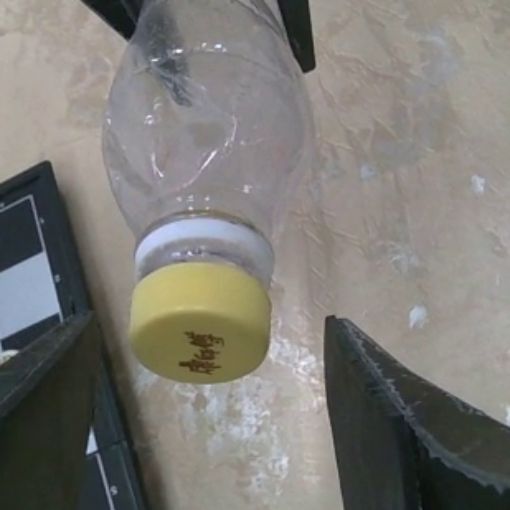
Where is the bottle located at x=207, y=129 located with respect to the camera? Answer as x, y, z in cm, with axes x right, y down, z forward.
(-0.9, -2.3, 14.9)
